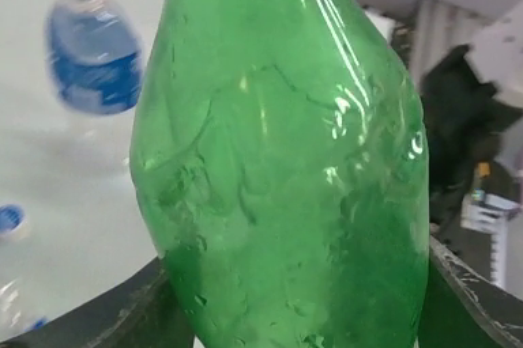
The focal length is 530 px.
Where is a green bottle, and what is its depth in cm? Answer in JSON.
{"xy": [285, 207], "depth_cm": 9.7}
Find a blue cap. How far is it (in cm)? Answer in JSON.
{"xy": [6, 218], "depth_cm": 43.8}
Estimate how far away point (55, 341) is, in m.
0.078
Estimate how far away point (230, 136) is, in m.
0.095
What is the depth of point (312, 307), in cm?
10.7
